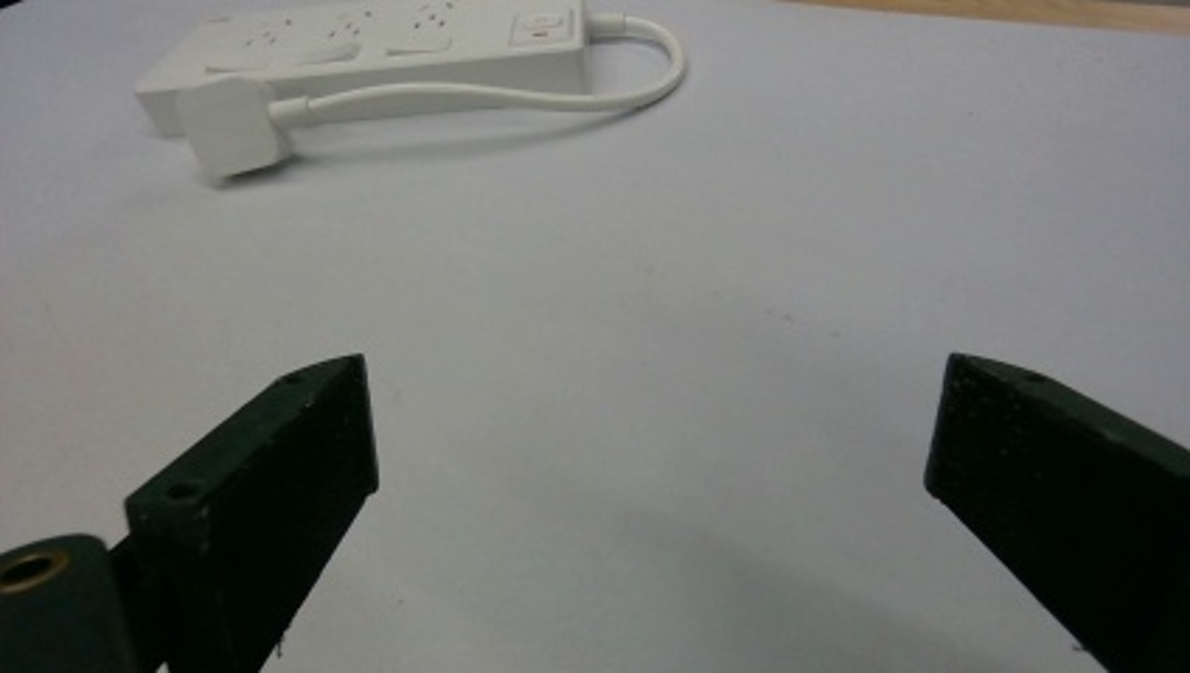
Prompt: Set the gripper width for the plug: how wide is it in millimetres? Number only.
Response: 37

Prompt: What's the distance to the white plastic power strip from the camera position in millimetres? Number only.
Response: 279

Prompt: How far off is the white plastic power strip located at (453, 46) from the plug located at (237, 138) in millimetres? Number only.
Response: 102

